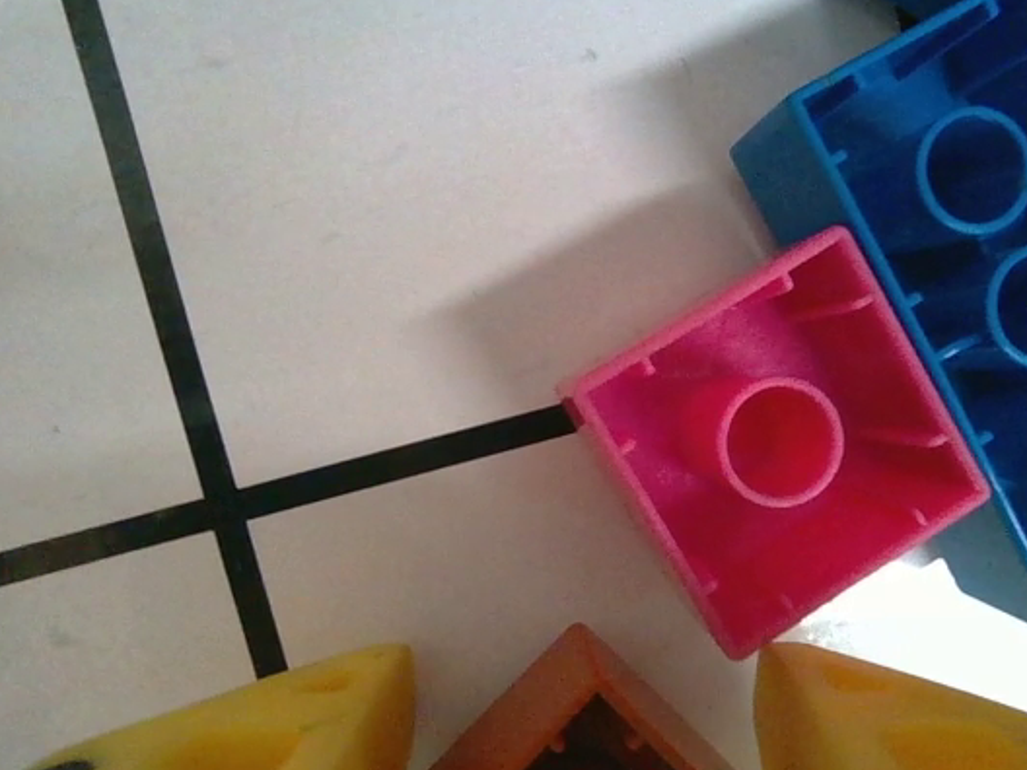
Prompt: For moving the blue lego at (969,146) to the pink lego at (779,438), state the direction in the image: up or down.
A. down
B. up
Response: A

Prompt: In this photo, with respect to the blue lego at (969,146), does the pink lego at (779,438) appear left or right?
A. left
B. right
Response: A

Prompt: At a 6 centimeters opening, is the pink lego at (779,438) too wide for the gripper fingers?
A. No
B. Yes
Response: A

